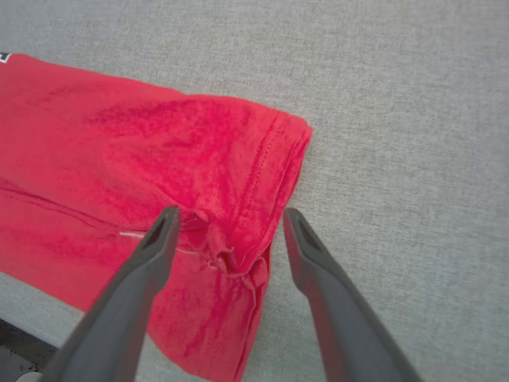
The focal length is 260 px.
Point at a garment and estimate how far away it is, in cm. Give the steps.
Position in the image: (44, 153)
Edges: (38, 288), (97, 73)
Size in pixels = √((97 − 38)² + (288 − 73)²) = 223 px
Real size ≈ 14.7 cm
Depth = focal length × real size ÷ size in pixels = 260 × 14.7 ÷ 223 = 17.1 cm
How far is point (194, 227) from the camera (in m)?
0.145
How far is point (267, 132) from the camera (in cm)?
13.8
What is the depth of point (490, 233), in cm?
12.5
